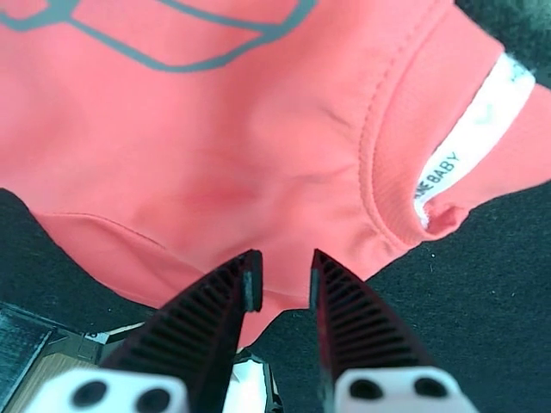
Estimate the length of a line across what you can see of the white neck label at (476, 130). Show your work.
Physical size ≈ 5.2 cm
Endpoints: (418, 216), (522, 65)
Size in the image = sqrt((522 - 418)^2 + (216 - 65)^2) = 183 px
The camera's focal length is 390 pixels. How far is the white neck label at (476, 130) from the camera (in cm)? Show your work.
Distance from the camera = focal length * physical size / size in the image = 390 * 5.2 / 183 = 11.1 cm
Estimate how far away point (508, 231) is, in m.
0.170
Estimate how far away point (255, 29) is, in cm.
11.3
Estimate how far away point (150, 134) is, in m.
0.145
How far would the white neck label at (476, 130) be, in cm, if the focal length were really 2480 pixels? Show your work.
Distance from the camera = focal length * physical size / size in the image = 2480 * 5.2 / 183 = 70.5 cm
